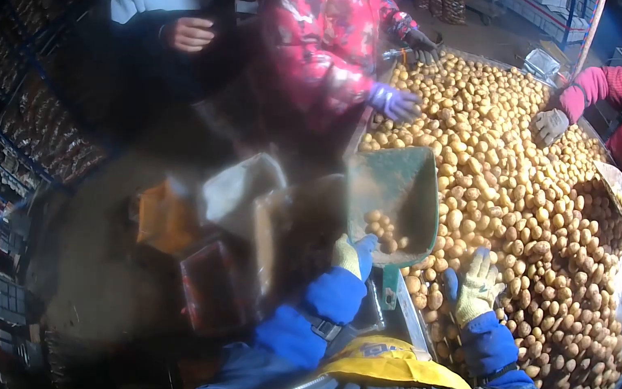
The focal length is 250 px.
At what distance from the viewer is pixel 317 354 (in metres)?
0.356

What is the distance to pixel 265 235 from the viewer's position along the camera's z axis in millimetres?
657

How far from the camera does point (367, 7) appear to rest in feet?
1.873

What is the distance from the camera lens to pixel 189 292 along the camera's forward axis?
0.725 meters

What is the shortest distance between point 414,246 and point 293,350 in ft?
0.970

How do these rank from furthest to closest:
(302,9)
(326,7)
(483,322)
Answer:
1. (326,7)
2. (302,9)
3. (483,322)

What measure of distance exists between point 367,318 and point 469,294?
219mm

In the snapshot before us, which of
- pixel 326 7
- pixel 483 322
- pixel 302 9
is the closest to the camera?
pixel 483 322

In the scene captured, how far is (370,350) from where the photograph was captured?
1.144ft

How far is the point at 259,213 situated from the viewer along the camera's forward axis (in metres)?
0.649

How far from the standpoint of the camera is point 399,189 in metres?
0.508

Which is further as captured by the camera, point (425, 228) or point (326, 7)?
point (326, 7)

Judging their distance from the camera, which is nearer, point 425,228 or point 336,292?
point 336,292

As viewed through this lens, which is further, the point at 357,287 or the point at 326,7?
the point at 326,7

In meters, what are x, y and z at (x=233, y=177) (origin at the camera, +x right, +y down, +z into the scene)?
(-0.282, -0.060, 0.888)

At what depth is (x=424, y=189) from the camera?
46.7 centimetres

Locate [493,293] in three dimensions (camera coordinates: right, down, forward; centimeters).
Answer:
(37.6, 21.2, 38.6)

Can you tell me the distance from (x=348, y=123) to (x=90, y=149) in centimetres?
286.4

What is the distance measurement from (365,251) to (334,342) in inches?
7.02

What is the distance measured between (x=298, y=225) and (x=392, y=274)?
1.118ft

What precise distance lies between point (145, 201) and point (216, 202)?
0.473m

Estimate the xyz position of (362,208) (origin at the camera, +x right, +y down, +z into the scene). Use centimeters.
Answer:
(11.0, 3.0, 52.8)

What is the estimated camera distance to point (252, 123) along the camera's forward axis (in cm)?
121.5
